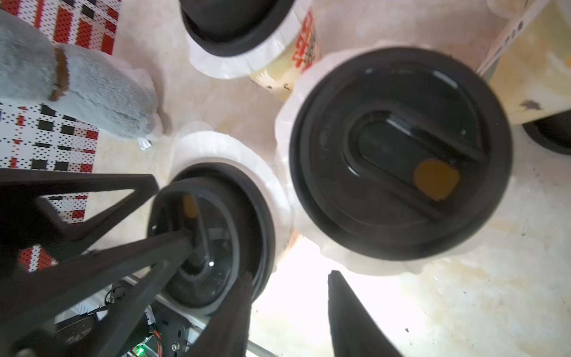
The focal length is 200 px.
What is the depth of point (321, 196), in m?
0.09
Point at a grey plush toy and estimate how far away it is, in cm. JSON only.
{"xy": [70, 77], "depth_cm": 29.9}
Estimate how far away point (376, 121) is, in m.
0.09
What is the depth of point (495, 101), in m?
0.07
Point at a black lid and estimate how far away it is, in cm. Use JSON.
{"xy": [401, 145], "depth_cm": 8.2}
